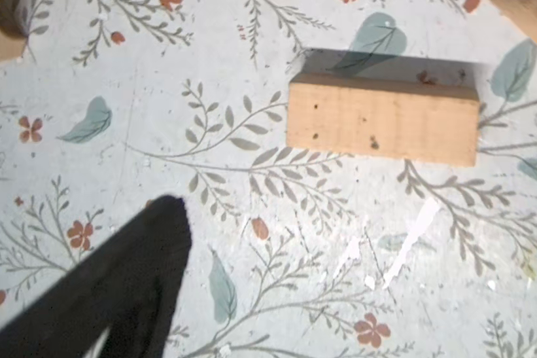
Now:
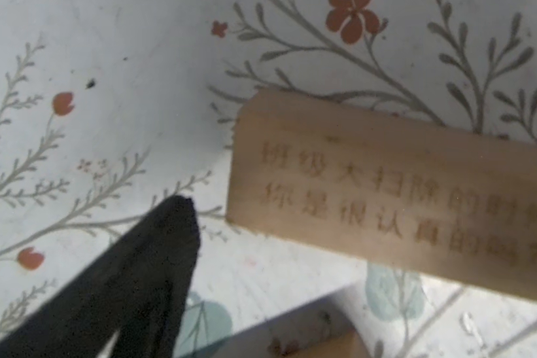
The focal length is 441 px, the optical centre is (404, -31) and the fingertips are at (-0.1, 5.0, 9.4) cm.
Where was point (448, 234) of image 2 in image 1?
out of view
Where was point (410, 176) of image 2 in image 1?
out of view
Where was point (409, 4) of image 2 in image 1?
out of view
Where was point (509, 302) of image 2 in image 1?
out of view
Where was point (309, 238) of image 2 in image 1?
[511, 13]
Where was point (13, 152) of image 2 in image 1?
out of view
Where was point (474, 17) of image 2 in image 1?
out of view
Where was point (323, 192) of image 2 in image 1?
out of view
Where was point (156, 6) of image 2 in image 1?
out of view
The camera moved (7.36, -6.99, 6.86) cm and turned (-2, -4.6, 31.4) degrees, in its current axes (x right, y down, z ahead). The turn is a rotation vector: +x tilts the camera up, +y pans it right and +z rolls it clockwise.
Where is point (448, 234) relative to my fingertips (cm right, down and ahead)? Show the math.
Match in image 1: out of view, so can't triangulate
Depth by eye ≈ 9.1 cm
Right of the camera ≈ 0.9 cm
Down from the camera ≈ 5.1 cm
Offset = (right, down, depth) − fingertips = (0.9, 5.1, 9.1) − (-0.1, 5.0, 9.4) = (1.0, 0.1, -0.3) cm
Would closing now pinch that exact spot? yes
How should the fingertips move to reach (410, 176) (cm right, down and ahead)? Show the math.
Match in image 1: out of view, so can't triangulate
Depth by eye ≈ 9.0 cm
Right of the camera ≈ 0.1 cm
Down from the camera ≈ 4.0 cm
Offset = (right, down, depth) − fingertips = (0.1, 4.0, 9.0) − (-0.1, 5.0, 9.4) = (0.2, -1.0, -0.4) cm
Would closing now pinch that exact spot? maybe
